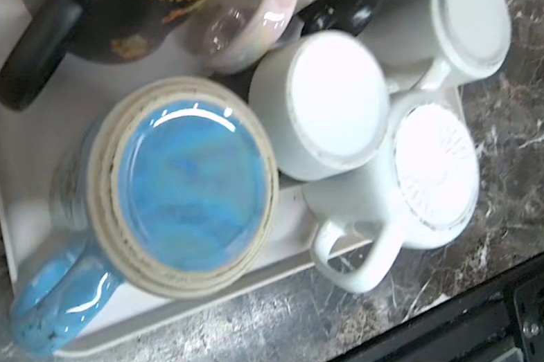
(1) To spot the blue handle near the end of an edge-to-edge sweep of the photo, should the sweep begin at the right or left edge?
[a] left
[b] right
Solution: b
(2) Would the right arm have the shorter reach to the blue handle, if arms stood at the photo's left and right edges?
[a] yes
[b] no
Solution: b
